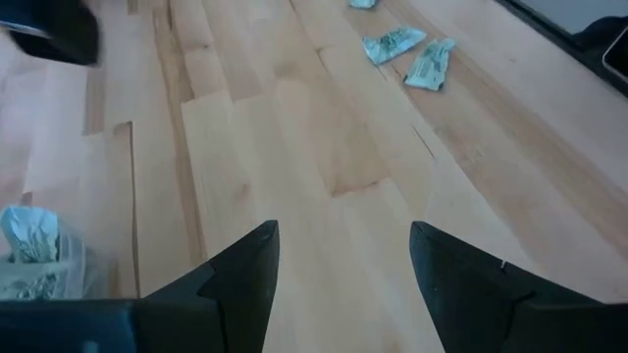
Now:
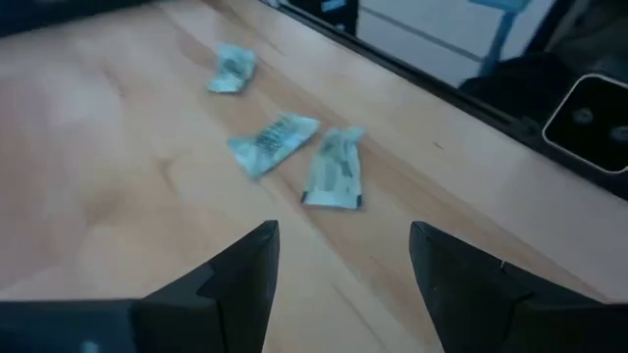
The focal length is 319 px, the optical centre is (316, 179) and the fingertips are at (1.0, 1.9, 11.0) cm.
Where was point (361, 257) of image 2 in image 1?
[434, 116]
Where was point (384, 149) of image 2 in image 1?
[468, 58]
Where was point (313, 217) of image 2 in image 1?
[409, 90]
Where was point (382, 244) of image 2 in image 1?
[449, 112]
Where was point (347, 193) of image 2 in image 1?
[434, 80]
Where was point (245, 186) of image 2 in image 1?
[369, 69]
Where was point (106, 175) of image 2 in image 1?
[284, 52]
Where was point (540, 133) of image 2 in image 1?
[601, 58]
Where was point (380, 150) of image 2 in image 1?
[465, 57]
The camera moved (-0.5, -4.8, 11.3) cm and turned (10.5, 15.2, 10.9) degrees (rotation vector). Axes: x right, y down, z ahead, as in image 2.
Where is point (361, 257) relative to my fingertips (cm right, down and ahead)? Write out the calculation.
In image 1: (434, 116)
Lens distortion: small
Without the rotation = (434, 116) rotated by (-10.5, -15.2, -10.9) degrees = (336, 165)
Parallax in y = 165 - 257 = -92 px
Pixels from centre = 165 - 179 = -14 px
Depth = (focal length * move down - pixels from centre * move ahead) / parallax = (319 * (-4.8) - (-14) * 11.3) / (-92) = (-1531.2 - (-158.2)) / (-92) = -1373 / (-92) = 14.9 cm
Right of the camera = (x - centre x) * depth / focal length = (361 - 316) * 14.9 / 319 = 2.1 cm
Down from the camera = (y - centre y) * depth / focal length = (257 - 179) * 14.9 / 319 = 3.6 cm
From the fingertips = (right, down, depth) - fingertips = (2.1, 3.6, 14.9) - (1.0, 1.9, 11.0) = (1.1, 1.7, 3.9) cm
Between the fingers? no
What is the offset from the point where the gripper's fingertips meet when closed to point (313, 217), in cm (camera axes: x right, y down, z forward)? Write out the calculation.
In image 1: (409, 90)
Lens distortion: small
Without the rotation = (409, 90) rotated by (-10.5, -15.2, -10.9) degrees = (309, 145)
Parallax in y = 145 - 217 = -72 px
Pixels from centre = 145 - 179 = -34 px
Depth = (focal length * move down - pixels from centre * move ahead) / parallax = (319 * (-4.8) - (-34) * 11.3) / (-72) = (-1531.2 - (-384.2)) / (-72) = -1147 / (-72) = 15.9 cm
Right of the camera = (x - centre x) * depth / focal length = (313 - 316) * 15.9 / 319 = -0.1 cm
Down from the camera = (y - centre y) * depth / focal length = (217 - 179) * 15.9 / 319 = 1.9 cm
From the fingertips = (right, down, depth) - fingertips = (-0.1, 1.9, 15.9) - (1.0, 1.9, 11.0) = (-1.1, 0.0, 4.9) cm
Between the fingers? no
